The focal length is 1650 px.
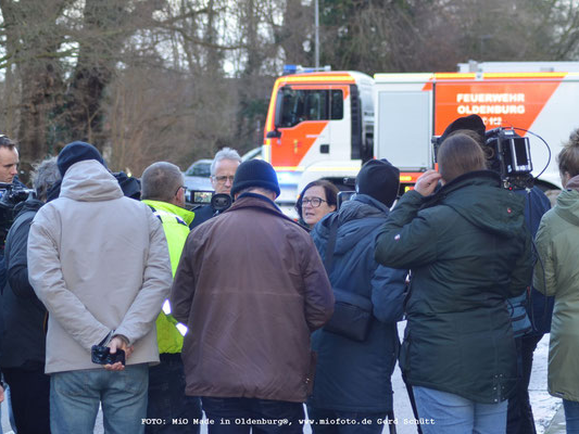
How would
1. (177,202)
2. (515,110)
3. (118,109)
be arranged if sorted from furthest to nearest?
(118,109) > (515,110) > (177,202)

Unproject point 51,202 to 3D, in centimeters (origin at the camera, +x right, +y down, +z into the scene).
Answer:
(-109, -7, 756)

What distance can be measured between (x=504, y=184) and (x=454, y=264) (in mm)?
1827

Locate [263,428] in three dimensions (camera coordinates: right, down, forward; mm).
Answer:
(-114, 925, 7215)

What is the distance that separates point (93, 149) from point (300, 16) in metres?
51.1

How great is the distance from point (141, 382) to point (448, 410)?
144cm

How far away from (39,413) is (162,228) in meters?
1.41

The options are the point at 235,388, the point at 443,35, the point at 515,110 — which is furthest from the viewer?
the point at 443,35

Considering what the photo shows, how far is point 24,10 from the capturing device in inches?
1083

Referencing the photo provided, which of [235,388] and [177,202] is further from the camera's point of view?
[177,202]

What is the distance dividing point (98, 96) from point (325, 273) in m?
30.7

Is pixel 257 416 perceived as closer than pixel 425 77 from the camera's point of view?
Yes

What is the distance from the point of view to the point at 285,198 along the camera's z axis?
3178 centimetres

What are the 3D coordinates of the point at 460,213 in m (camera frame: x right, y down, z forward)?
(0.75, -0.02, 7.23)

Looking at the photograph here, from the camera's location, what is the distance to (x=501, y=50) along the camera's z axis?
67.2 meters

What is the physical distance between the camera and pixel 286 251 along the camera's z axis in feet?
23.8

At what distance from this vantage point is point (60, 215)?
24.3ft

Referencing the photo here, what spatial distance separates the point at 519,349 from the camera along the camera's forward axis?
29.0ft

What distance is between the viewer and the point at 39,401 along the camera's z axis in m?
8.65

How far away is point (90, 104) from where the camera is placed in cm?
3756

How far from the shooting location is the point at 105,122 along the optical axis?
41370mm

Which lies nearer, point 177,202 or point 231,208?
point 231,208

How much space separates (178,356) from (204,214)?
6.58 ft
